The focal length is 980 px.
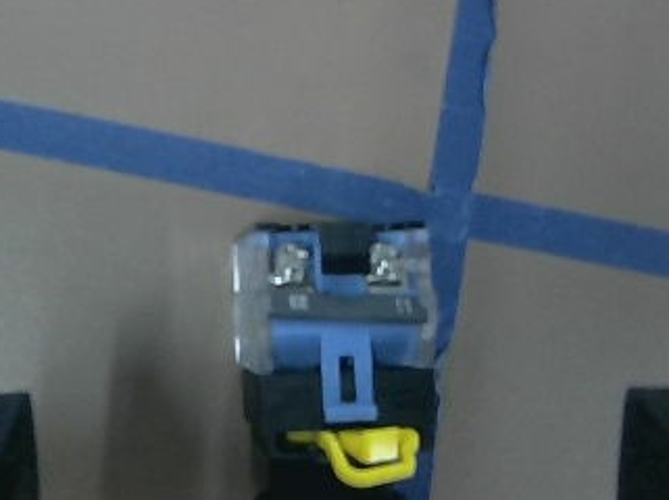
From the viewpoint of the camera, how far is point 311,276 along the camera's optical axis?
159mm

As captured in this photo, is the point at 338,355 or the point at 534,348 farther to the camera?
the point at 534,348

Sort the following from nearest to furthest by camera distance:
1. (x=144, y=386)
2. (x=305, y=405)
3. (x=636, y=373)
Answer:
1. (x=305, y=405)
2. (x=144, y=386)
3. (x=636, y=373)

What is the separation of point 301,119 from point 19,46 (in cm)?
5.7

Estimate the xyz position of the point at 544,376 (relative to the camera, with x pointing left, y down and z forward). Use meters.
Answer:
(-0.042, 0.025, 0.201)

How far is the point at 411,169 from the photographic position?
7.83 inches

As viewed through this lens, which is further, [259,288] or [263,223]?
[263,223]

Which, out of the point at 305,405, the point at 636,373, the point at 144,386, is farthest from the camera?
the point at 636,373

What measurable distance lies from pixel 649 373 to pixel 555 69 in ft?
0.214

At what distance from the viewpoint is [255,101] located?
193 millimetres

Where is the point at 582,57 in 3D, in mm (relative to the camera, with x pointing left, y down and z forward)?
(-52, -41, 209)

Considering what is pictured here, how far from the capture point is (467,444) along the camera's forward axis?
0.196m

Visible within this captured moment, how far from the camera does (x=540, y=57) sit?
207 mm

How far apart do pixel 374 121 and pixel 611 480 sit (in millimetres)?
85

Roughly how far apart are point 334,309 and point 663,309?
84 millimetres

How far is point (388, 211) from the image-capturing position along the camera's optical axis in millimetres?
197

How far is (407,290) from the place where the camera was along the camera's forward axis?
0.539 ft

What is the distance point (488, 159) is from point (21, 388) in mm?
103

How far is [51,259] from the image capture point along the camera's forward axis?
0.182m

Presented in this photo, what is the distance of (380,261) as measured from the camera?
0.164 metres

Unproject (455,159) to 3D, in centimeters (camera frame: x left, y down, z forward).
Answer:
(-2.5, -1.9, 20.1)
